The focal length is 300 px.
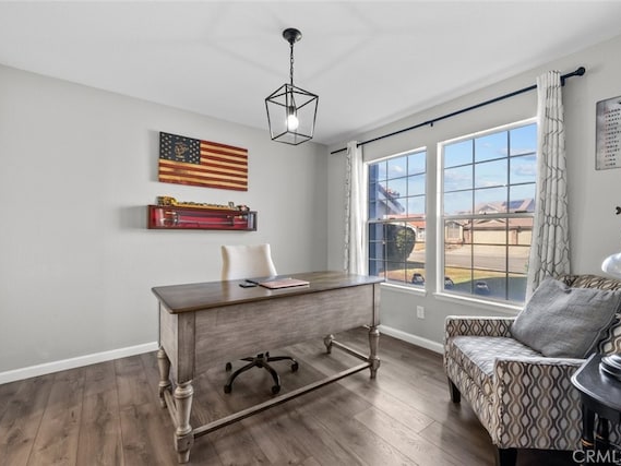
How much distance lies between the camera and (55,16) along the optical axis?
6.35 ft

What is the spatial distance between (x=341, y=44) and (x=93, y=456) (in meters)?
2.91

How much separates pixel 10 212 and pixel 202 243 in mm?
1523

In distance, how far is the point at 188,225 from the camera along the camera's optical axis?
3.23 metres

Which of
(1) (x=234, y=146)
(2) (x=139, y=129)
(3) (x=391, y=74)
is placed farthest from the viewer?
(1) (x=234, y=146)

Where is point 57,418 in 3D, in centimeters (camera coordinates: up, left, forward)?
(-118, 160, 199)

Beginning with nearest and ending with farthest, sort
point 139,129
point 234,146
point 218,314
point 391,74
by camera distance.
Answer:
point 218,314, point 391,74, point 139,129, point 234,146

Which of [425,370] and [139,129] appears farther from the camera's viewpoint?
[139,129]

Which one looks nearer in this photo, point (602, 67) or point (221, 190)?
point (602, 67)

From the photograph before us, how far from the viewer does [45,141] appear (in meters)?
2.64

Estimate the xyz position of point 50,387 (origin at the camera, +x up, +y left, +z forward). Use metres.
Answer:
(-1.18, 1.98, 2.39)

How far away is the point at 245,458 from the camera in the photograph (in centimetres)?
161

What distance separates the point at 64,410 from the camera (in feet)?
6.80

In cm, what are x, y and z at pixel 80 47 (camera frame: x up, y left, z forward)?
(133, 165, 224)

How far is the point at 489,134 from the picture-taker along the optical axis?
2700 mm

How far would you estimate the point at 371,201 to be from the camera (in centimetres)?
396

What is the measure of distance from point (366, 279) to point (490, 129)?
1.74 meters

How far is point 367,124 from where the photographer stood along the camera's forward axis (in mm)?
3699

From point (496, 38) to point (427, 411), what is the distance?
2578 mm

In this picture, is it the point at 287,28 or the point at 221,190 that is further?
the point at 221,190

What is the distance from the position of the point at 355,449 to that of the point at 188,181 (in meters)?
2.85

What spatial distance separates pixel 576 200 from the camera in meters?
2.10

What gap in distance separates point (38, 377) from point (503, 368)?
3.39m
